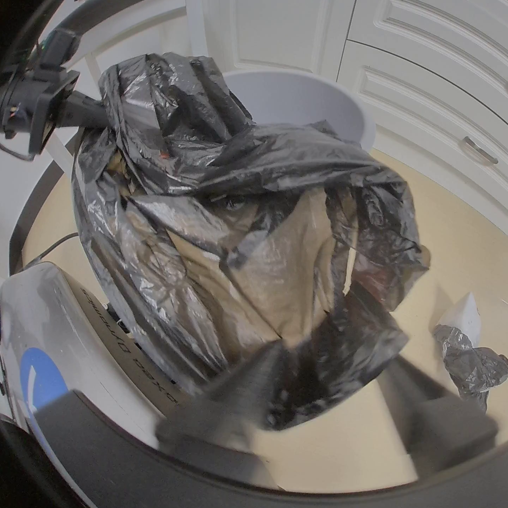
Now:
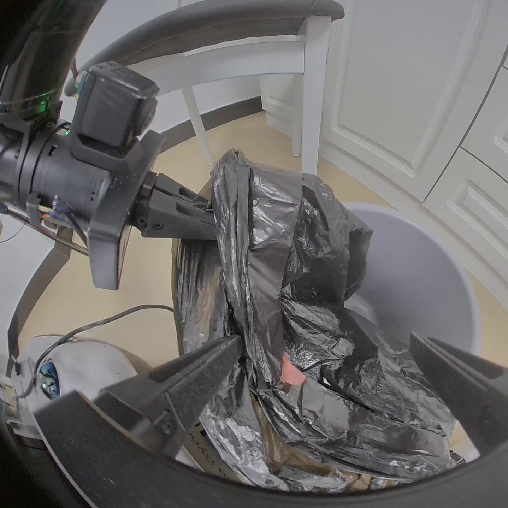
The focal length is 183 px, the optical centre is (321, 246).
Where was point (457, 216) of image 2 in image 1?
[365, 104]
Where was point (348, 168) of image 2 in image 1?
hidden
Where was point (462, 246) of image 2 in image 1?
[382, 134]
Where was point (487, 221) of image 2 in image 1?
[394, 99]
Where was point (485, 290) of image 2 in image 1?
[418, 173]
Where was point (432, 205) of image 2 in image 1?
hidden
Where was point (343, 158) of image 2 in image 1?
hidden
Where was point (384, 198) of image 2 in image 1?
hidden
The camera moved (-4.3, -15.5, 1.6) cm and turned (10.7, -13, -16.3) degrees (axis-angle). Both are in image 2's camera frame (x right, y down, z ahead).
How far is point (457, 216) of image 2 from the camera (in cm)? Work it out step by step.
Match in image 1: (365, 104)
Lens distortion: too large to triangulate
Depth ≈ 38.2 cm
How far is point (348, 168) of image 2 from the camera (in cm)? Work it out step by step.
Match in image 1: hidden, so can't triangulate
Depth ≈ 58.1 cm
